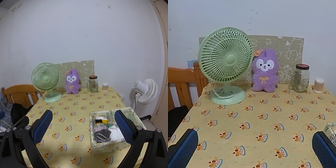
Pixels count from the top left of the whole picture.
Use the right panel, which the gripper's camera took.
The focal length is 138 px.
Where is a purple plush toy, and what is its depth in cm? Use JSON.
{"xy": [264, 71], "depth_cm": 68.0}
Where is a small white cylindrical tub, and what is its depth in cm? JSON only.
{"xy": [318, 85], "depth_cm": 69.0}
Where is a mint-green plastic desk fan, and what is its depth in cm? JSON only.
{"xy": [225, 66], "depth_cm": 48.3}
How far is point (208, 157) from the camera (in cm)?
33.4
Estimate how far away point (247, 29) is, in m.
0.689
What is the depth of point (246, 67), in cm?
56.1
